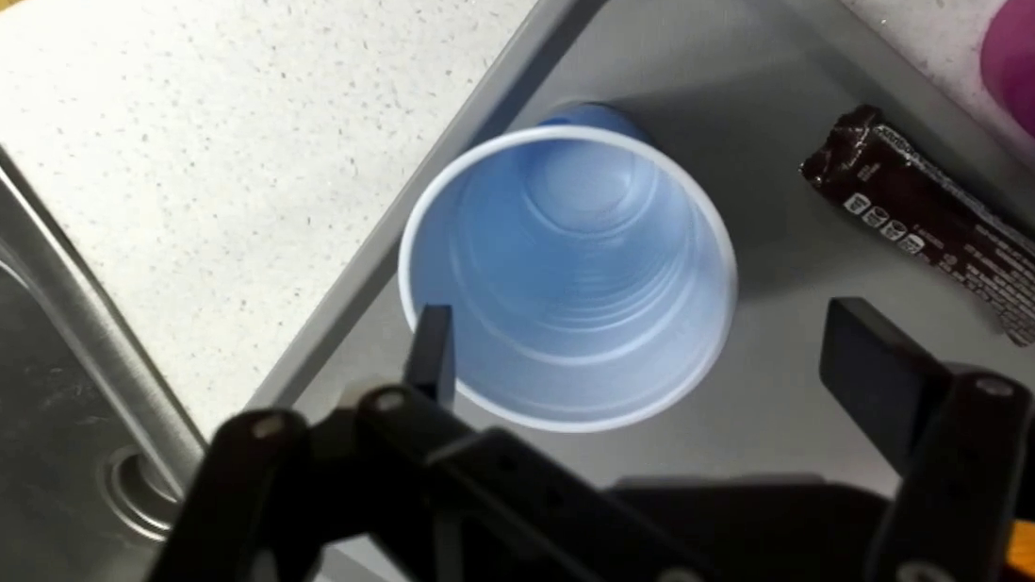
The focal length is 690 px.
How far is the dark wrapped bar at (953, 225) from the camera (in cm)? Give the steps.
Physical size ≈ 2.9 cm
Edge pixels: (924, 262), (975, 198)
Size in pixels = √((975 - 924)² + (262 - 198)²) = 82 px
Distance from the camera = focal length · physical size / size in pixels = 690 · 2.9 / 82 = 24.4 cm
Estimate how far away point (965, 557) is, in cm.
7.2
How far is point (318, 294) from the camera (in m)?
0.349
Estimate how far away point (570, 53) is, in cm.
27.6
